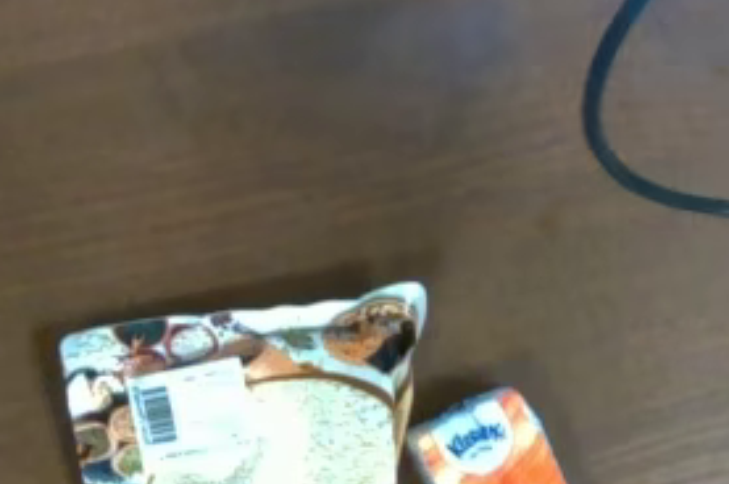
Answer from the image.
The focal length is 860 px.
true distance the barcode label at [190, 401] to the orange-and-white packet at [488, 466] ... 12.5 centimeters.
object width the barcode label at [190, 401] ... 4.9 centimeters.
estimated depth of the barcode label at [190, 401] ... 35.8 centimeters.
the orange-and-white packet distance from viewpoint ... 34.9 centimeters.
